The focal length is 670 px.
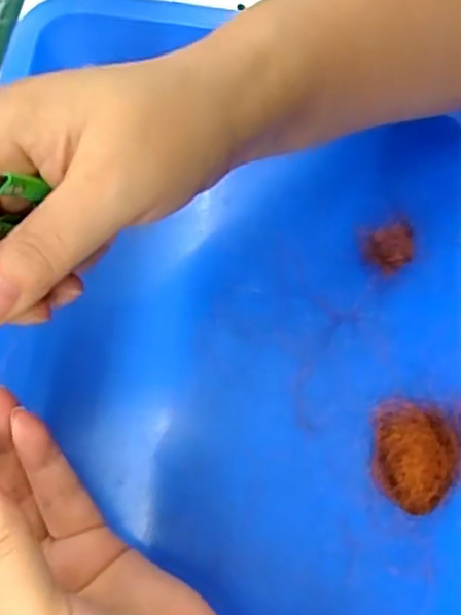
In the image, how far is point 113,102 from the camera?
0.19 metres

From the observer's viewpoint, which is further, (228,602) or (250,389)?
(250,389)

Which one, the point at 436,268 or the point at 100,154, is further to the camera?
the point at 436,268

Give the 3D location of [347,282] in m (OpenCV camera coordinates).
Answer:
(0.055, -0.012, 0.321)

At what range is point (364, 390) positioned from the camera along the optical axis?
0.993ft

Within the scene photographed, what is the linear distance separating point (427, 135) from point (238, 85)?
6.15 inches

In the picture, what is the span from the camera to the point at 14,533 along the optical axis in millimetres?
190

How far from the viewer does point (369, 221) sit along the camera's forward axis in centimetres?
32.8

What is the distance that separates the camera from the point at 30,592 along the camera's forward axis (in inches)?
7.17

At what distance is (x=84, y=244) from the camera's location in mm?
186

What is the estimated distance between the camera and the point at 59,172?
7.49 inches

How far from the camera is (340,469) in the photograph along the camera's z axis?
294 millimetres

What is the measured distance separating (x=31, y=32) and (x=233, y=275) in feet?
0.53

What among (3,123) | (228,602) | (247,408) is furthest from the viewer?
(247,408)

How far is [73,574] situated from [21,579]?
0.04m

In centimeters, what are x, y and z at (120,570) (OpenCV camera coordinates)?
(-3.6, 8.7, 21.9)

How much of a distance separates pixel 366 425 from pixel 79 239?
0.552ft

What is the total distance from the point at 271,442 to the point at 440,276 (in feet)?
0.37

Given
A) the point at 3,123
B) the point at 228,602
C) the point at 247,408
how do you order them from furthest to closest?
the point at 247,408
the point at 228,602
the point at 3,123

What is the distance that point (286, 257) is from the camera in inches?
12.75

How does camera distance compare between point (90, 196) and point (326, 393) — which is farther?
point (326, 393)

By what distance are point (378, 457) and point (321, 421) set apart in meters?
0.03

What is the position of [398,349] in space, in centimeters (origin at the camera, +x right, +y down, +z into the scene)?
(7.6, 1.9, 30.7)
